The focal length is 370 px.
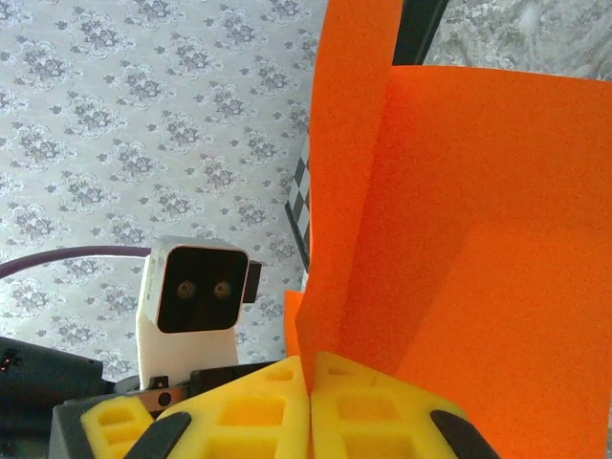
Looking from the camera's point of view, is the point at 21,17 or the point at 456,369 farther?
the point at 21,17

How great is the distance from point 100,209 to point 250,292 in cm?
45.9

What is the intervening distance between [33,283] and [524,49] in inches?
25.70

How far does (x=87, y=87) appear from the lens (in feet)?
1.721

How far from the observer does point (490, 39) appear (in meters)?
0.296

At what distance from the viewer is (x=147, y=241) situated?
0.582 metres

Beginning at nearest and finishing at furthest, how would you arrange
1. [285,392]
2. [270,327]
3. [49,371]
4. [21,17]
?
1. [285,392]
2. [49,371]
3. [21,17]
4. [270,327]

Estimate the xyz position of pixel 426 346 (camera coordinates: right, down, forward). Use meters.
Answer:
(0.047, 0.046, 0.145)

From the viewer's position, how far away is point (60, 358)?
210 mm

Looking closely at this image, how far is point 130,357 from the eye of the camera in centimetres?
60.2

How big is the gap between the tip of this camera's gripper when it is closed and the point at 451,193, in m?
0.092

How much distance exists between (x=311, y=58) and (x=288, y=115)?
0.099 meters

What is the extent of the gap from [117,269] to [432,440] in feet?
1.986

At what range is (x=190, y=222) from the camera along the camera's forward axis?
0.597m

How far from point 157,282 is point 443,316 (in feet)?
0.400

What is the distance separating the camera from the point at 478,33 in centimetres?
30.8

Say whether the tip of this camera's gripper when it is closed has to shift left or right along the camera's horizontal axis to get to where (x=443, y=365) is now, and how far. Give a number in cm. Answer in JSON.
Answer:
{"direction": "right", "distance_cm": 5.3}

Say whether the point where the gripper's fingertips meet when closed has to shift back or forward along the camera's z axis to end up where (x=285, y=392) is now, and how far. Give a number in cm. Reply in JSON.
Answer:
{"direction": "back", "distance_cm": 2.3}

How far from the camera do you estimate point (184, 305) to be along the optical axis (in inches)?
6.74

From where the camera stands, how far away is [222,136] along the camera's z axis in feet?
1.935

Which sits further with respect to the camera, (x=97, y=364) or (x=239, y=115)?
(x=239, y=115)

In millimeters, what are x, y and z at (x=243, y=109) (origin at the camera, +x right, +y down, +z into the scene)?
(-101, -191, 592)

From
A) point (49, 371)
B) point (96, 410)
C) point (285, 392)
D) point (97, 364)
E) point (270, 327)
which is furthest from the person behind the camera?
point (270, 327)

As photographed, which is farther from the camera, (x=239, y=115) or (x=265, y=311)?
(x=265, y=311)

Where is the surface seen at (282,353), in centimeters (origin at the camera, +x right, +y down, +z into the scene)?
(-4.5, 22.6, 68.2)

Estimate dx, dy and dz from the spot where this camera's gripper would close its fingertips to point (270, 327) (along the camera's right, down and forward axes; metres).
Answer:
(-0.067, 0.139, 0.572)

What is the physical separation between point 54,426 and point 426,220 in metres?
0.144
